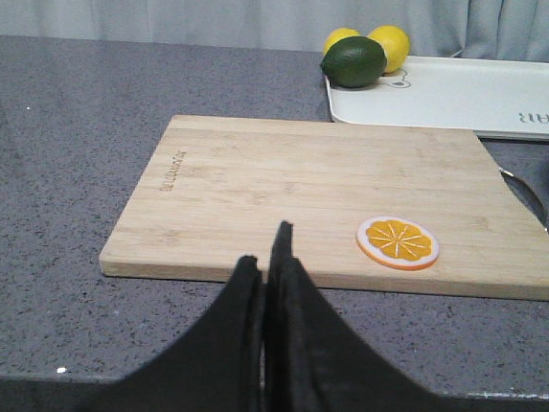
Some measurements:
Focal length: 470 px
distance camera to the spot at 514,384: 27 centimeters.
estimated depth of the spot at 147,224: 35 centimeters.
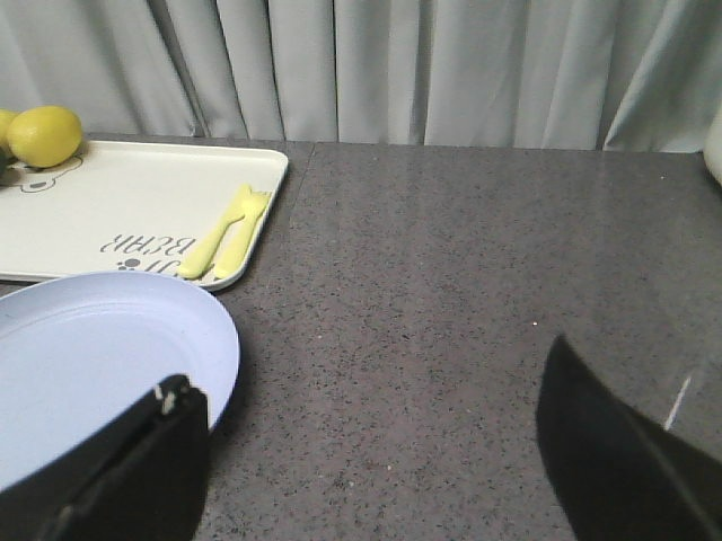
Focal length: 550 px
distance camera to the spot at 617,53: 65 centimeters.
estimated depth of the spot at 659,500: 7 centimeters.
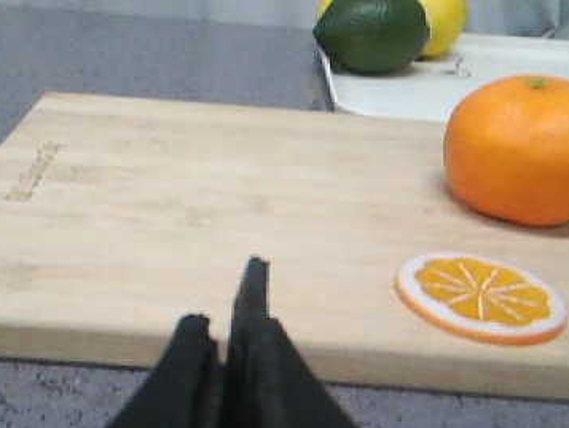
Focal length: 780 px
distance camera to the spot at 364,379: 26 centimeters.
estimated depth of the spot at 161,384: 10 centimeters.
